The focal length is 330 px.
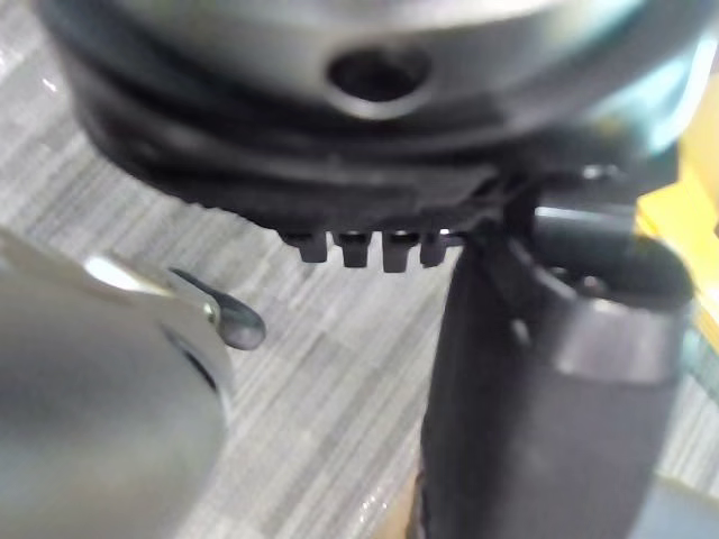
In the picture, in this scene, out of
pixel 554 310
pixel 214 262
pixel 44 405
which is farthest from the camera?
pixel 214 262

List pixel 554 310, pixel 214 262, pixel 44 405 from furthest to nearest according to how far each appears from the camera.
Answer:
pixel 214 262
pixel 44 405
pixel 554 310

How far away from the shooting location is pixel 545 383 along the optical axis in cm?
4.6

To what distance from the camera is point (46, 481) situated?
9.5 cm

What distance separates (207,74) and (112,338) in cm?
13.9

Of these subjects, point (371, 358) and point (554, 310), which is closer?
point (554, 310)

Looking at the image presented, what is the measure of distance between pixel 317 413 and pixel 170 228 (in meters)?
0.393

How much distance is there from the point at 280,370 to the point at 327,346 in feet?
0.290

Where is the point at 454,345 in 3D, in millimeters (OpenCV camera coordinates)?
(15, 11, 63)

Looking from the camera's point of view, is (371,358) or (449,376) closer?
(449,376)

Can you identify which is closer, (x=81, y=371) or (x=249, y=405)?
(x=81, y=371)

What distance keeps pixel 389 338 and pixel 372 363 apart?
5.5 centimetres

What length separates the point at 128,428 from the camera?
0.124m

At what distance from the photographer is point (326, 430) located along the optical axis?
61.0 cm

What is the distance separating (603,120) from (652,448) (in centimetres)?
4.5

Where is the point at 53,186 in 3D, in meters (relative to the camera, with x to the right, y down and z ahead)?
(-0.475, -0.149, 0.484)

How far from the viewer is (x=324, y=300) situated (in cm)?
58.1

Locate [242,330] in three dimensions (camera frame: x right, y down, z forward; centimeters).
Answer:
(-20.1, 6.5, 50.2)

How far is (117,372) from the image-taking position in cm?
13.0

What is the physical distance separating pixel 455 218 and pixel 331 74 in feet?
0.105

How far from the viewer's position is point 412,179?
0.172ft

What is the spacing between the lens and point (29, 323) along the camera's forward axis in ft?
0.369

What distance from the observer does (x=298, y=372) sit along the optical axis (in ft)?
1.909
